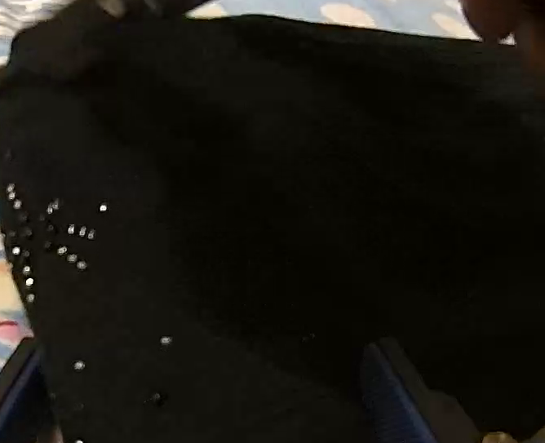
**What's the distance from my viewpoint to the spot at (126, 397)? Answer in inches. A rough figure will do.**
Estimated at 4 inches.

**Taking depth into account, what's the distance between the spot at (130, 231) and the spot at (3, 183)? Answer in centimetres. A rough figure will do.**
Roughly 4 centimetres in a straight line.

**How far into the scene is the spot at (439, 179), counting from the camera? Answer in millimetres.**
That's 170 millimetres.

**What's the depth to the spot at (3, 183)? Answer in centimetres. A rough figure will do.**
Its depth is about 12 centimetres.

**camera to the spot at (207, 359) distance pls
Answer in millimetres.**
111 millimetres, roughly.

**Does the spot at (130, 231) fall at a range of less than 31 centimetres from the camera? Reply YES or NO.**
YES

